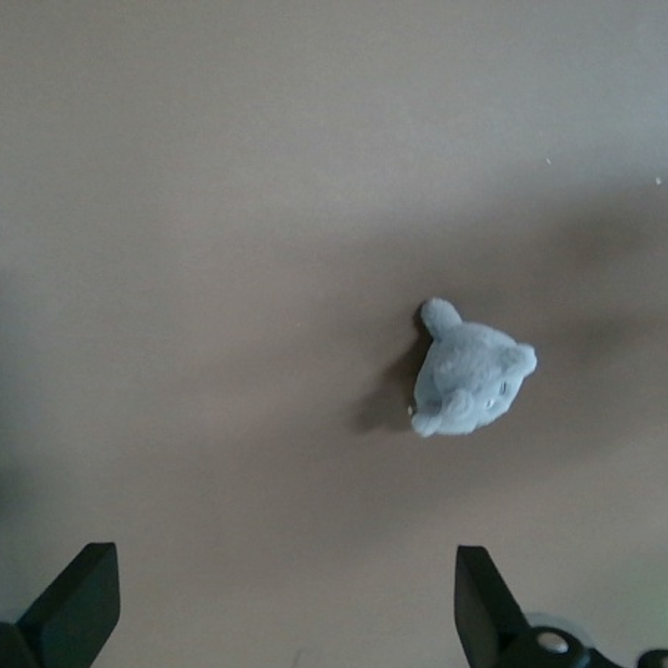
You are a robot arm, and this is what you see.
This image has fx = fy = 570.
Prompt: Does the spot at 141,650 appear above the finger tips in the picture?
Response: No.

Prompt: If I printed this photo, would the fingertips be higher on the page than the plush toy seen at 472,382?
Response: No.

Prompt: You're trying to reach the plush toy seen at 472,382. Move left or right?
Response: Right.

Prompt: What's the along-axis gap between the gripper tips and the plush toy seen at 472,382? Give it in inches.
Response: About 10 in.

